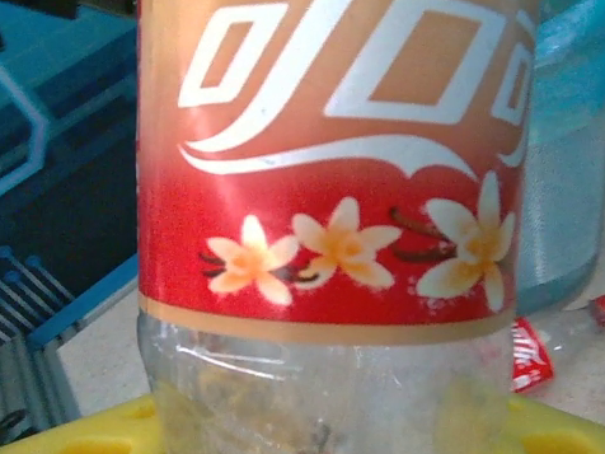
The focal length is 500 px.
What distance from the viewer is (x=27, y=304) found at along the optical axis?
0.791m

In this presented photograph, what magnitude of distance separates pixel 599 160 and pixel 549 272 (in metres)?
0.109

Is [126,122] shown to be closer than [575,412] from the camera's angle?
No

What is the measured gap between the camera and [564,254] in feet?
1.411

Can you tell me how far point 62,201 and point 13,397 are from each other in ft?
0.938

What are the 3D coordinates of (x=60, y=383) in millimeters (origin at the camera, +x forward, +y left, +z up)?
(681, 330, -213)

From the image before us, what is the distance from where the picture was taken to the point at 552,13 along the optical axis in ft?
1.429

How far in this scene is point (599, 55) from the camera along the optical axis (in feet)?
0.986

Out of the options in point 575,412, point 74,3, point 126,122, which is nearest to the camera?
point 74,3

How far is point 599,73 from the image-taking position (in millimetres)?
306

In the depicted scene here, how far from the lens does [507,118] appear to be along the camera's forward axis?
57 mm

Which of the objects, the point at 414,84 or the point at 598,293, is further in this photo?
the point at 598,293

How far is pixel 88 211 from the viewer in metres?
0.790

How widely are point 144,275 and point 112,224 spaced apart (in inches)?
32.01

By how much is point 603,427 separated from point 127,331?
2.313ft

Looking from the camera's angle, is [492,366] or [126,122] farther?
[126,122]

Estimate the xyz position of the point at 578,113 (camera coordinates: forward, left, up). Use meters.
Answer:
(0.313, -0.177, 0.073)

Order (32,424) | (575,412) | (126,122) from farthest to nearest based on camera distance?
(126,122), (32,424), (575,412)

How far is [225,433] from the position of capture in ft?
0.179

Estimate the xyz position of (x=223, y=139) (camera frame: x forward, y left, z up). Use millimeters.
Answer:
(52, 8, 9)

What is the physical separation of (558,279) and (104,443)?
46.0cm

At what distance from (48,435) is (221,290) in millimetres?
39

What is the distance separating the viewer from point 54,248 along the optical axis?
2.562 ft
